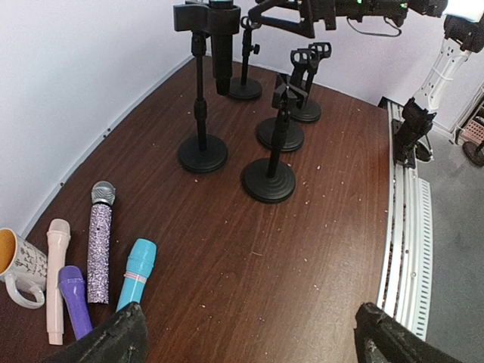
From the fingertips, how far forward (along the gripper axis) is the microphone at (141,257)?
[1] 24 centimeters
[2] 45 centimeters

1

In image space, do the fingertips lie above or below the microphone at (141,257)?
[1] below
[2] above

1

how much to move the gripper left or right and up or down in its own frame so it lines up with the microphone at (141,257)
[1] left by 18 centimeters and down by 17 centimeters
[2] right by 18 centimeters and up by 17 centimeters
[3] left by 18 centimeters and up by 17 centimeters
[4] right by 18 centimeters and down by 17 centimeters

1

